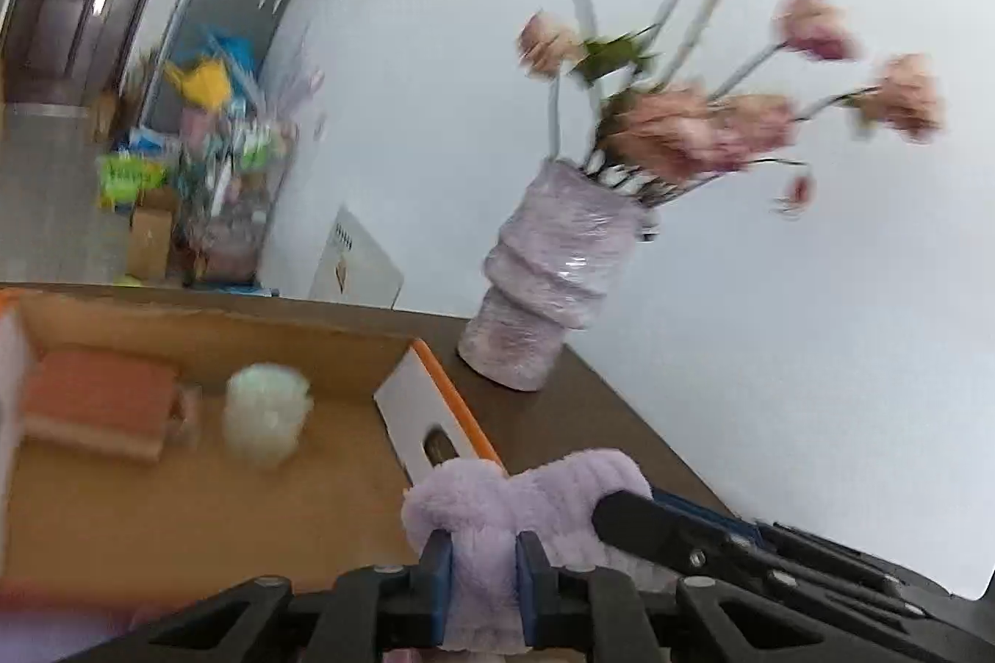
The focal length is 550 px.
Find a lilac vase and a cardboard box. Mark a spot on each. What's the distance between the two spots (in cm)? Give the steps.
Lilac vase: pixel (556, 257), depth ≈ 51.7 cm
Cardboard box: pixel (307, 533), depth ≈ 32.5 cm
Difference across the image ≈ 28.7 cm
Depth difference = 51.7 - 32.5 = 19.2 cm
Straight-line distance = sqrt(difference across the image^2 + depth difference^2) = sqrt(28.7^2 + 19.2^2) = 34.5 cm
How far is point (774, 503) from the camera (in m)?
0.577
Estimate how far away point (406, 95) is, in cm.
121.3
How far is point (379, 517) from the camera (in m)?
0.365
